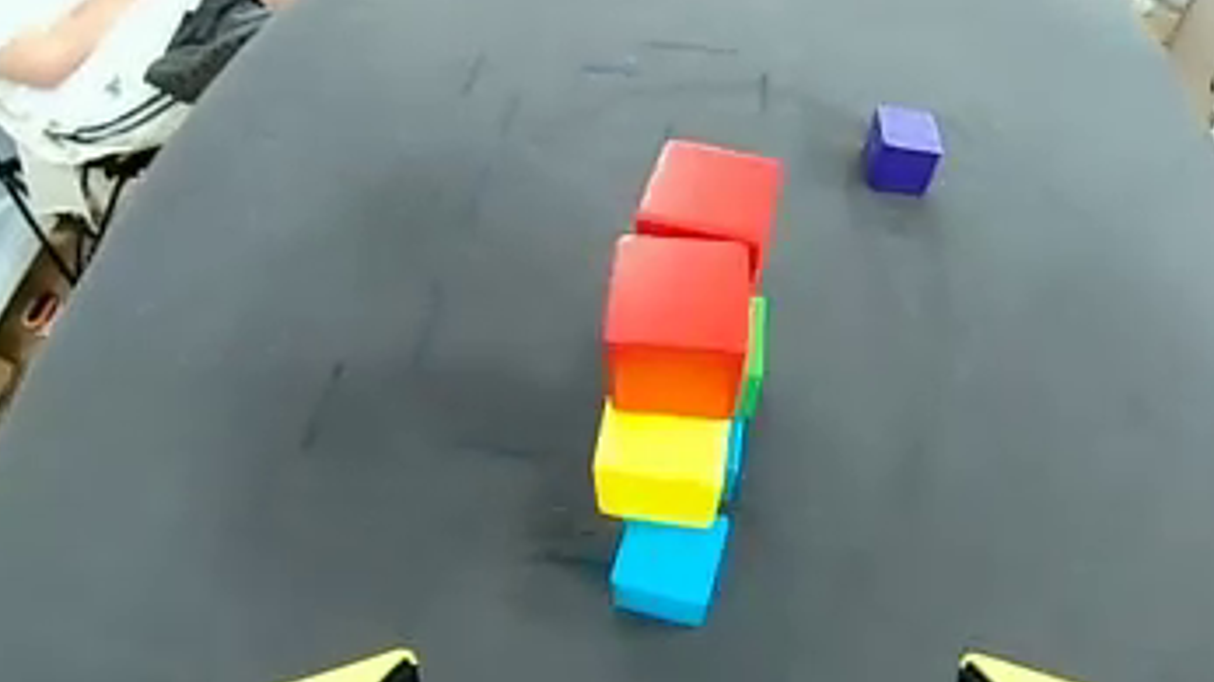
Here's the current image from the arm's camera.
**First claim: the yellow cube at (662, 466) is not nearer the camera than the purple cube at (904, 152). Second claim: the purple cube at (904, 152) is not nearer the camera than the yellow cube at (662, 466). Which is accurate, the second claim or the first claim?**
the second claim

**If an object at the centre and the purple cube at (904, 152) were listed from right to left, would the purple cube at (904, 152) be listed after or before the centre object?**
before

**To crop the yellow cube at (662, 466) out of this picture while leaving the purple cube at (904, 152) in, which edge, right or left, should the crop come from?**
left

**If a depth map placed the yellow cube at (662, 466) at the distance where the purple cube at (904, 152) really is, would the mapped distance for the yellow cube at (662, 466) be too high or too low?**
too high

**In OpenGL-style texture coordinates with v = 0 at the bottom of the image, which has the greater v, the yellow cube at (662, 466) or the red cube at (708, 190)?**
the red cube

